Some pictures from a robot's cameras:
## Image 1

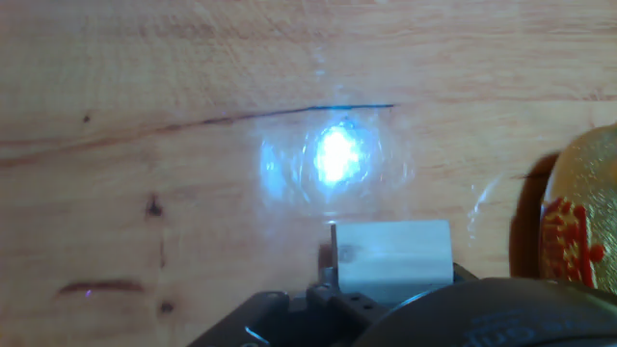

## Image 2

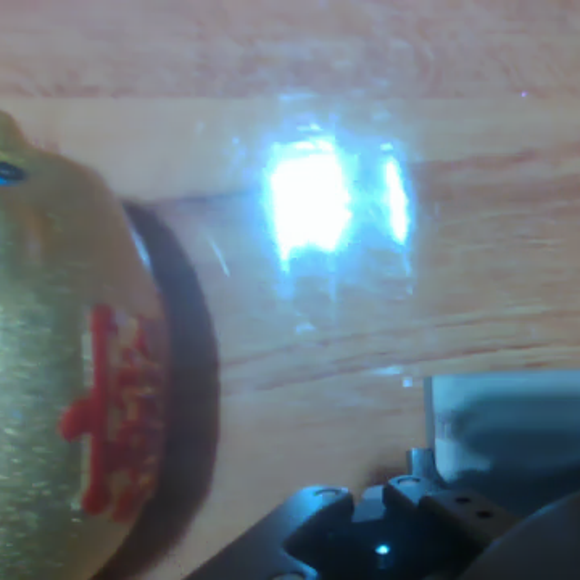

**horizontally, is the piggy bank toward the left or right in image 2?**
Left.

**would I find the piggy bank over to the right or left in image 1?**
Right.

